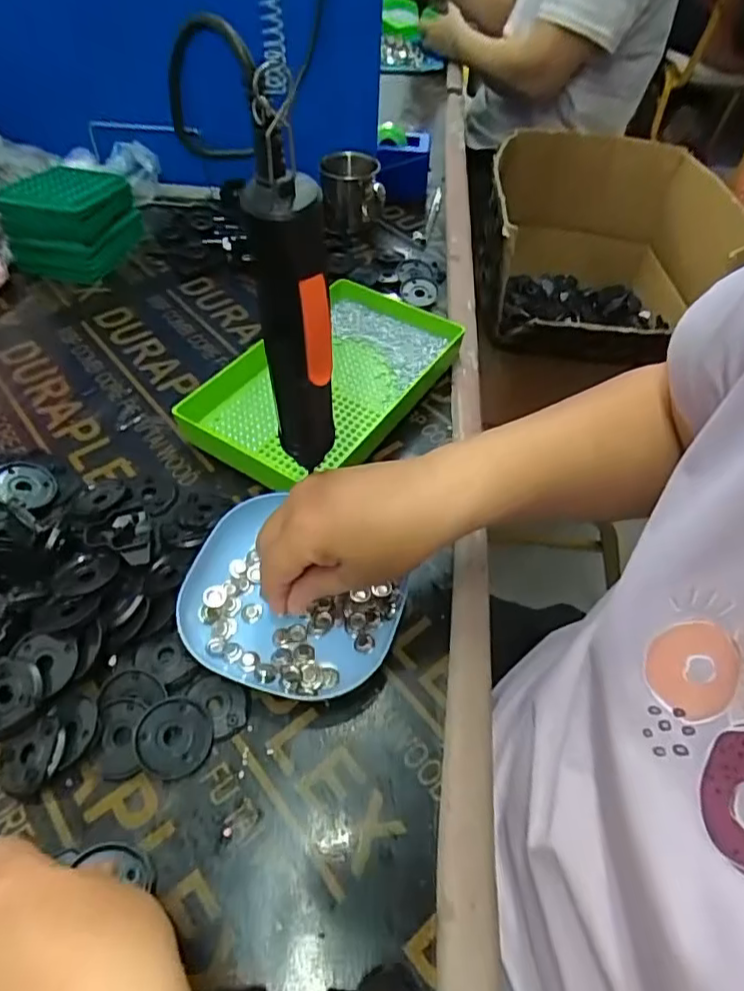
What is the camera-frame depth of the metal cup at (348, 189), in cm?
70.8
